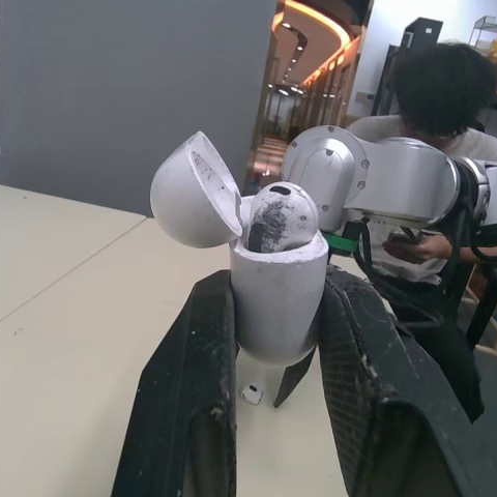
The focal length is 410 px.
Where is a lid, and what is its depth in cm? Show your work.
Pixel: (194, 196)
Edge pixels: (168, 158), (224, 242)
Apparent span = √((224 - 168)² + (242 - 158)²) = 101 px
Real span ≈ 1.9 cm
Distance = focal length · real span / apparent span = 410 · 1.9 / 101 = 7.7 cm
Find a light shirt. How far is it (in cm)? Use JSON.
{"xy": [474, 150], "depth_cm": 101.6}
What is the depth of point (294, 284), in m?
0.077
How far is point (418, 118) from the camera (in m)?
0.937
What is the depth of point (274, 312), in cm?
7.9
